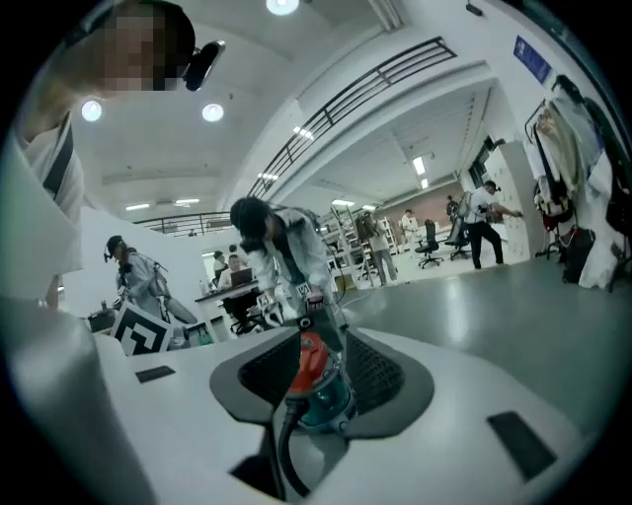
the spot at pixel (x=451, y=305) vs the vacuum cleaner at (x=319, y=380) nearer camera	the vacuum cleaner at (x=319, y=380)
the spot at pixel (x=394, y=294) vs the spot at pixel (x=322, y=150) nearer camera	the spot at pixel (x=394, y=294)
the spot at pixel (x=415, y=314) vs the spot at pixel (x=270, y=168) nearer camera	the spot at pixel (x=415, y=314)
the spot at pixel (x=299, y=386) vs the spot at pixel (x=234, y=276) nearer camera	the spot at pixel (x=299, y=386)
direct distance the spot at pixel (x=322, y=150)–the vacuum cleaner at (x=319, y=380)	297 cm
